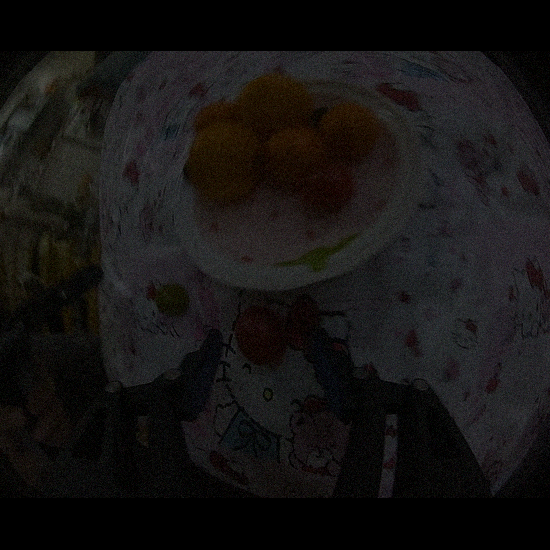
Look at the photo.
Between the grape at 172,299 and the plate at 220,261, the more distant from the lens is the grape.
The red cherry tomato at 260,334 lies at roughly 4.9 inches from the camera.
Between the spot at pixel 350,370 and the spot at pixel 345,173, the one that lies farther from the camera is the spot at pixel 345,173.
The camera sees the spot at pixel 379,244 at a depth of 3.6 inches.
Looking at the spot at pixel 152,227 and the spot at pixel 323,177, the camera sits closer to the spot at pixel 323,177.
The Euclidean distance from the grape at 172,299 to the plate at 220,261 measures 2.5 inches.
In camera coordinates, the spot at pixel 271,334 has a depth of 4.8 inches.
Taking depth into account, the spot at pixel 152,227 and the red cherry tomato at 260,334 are 6.9 inches apart.
